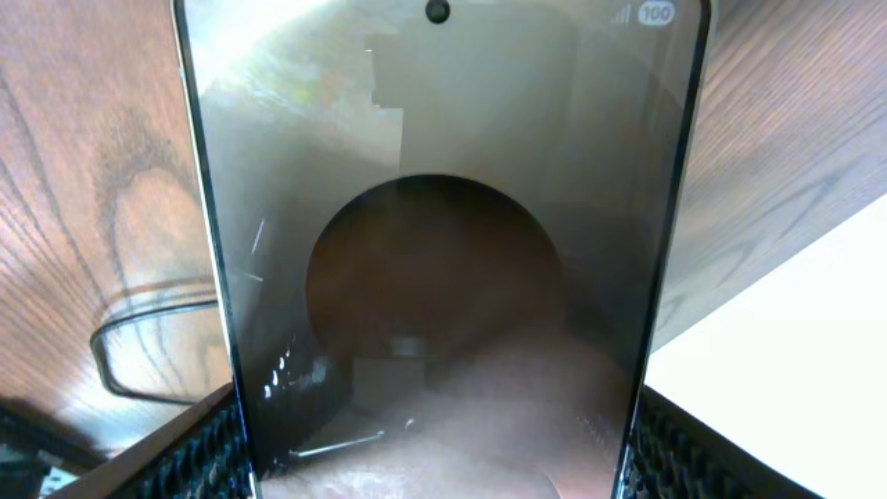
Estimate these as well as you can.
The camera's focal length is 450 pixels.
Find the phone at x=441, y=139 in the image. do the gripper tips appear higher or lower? lower
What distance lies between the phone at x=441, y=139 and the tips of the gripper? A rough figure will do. 0.06 m
